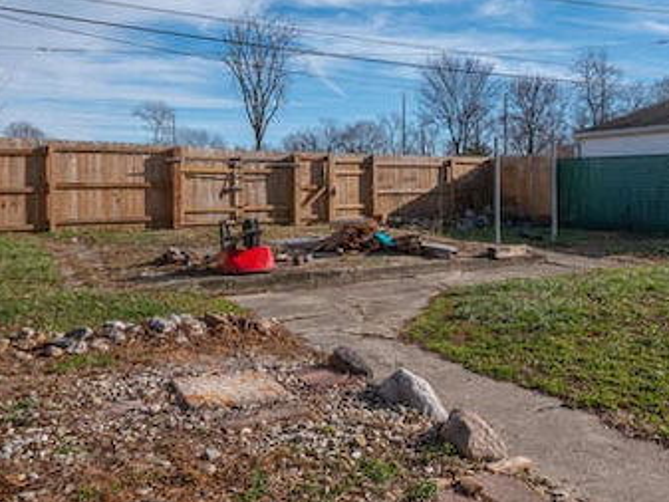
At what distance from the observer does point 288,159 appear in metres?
13.9

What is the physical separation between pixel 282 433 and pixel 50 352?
6.83 feet

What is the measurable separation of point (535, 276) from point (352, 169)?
7742 mm

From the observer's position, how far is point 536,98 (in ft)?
108

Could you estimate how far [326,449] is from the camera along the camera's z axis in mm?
2655

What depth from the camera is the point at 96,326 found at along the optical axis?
16.3 feet

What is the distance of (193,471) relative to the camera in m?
2.50

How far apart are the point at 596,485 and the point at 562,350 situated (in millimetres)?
1827

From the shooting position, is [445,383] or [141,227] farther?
[141,227]

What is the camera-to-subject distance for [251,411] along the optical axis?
10.3ft

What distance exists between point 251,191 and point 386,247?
4999mm

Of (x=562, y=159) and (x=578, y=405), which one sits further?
(x=562, y=159)

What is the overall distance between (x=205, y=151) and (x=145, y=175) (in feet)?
4.01

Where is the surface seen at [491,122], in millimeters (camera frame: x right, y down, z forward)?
(8634, -7065, 32808)

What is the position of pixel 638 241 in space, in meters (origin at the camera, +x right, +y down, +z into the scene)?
(5.72, -0.18, 11.03)

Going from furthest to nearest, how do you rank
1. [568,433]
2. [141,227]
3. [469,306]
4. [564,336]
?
[141,227] → [469,306] → [564,336] → [568,433]

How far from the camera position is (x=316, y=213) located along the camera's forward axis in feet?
46.9

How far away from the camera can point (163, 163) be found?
1301cm

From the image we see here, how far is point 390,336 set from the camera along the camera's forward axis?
16.0 ft

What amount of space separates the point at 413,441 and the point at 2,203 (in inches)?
446

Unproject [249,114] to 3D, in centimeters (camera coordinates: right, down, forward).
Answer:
(-377, -640, 2943)

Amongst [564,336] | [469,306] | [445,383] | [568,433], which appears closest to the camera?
[568,433]

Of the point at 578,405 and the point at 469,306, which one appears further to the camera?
the point at 469,306
